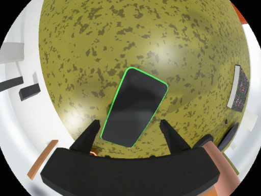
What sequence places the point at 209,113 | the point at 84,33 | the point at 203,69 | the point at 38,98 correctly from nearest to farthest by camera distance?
the point at 84,33 < the point at 203,69 < the point at 209,113 < the point at 38,98

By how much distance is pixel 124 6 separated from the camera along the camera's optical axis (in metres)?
0.084

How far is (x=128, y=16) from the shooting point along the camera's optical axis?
9.2cm

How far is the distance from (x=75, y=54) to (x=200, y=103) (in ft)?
0.836

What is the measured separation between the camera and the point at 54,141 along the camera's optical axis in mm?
1062

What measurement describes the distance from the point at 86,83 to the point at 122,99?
6.4 cm

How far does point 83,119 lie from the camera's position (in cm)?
14.5

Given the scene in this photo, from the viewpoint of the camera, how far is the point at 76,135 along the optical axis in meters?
0.159

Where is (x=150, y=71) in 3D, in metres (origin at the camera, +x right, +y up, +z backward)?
(0.030, 0.039, -0.122)

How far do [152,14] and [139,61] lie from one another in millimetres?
89

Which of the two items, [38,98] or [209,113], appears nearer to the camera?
[209,113]

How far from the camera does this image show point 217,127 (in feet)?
0.567

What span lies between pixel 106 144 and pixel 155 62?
0.186 meters

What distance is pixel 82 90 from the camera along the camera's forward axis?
0.128 m

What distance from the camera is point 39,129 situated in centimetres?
108.9

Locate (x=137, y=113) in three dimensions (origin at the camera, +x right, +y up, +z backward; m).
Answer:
(0.011, -0.024, -0.133)

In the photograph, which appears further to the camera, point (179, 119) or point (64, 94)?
point (179, 119)
